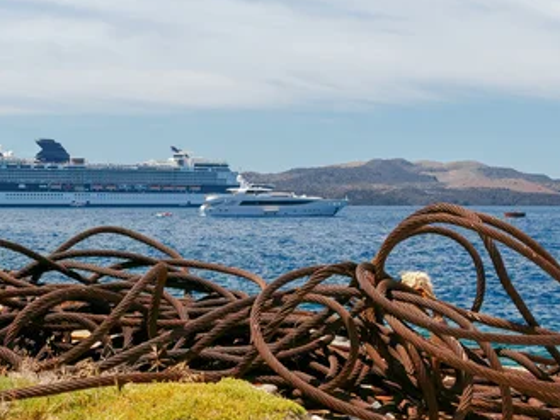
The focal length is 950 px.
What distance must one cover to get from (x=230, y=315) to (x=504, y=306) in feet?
58.2

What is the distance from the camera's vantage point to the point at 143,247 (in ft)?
145

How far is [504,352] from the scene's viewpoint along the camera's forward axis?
6485 mm

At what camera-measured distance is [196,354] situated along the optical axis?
544 centimetres

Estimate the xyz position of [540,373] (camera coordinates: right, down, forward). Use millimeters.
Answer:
(1611, 1013, 5966)

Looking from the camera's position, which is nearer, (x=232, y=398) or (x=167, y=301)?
(x=232, y=398)

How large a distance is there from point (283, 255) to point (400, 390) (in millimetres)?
40869

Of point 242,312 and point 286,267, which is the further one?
point 286,267

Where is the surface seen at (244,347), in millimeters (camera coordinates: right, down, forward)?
(-212, 813, 5577)

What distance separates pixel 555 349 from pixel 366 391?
1200mm

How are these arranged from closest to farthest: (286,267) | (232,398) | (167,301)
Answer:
(232,398)
(167,301)
(286,267)

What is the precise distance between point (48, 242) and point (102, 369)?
5238 cm

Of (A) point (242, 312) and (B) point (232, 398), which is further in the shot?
(A) point (242, 312)

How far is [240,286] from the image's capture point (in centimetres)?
2554

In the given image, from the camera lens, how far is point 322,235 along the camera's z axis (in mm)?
75552

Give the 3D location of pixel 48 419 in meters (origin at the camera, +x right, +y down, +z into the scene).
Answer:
(-1.09, 0.98, 4.40)

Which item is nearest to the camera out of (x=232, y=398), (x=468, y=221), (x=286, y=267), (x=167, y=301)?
(x=232, y=398)

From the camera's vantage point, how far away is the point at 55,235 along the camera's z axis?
6728 centimetres

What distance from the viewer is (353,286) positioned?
19.4ft

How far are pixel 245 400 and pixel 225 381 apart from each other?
17.5 inches

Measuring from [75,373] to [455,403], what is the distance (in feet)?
7.11

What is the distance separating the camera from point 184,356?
17.8 feet

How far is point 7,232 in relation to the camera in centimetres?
7222
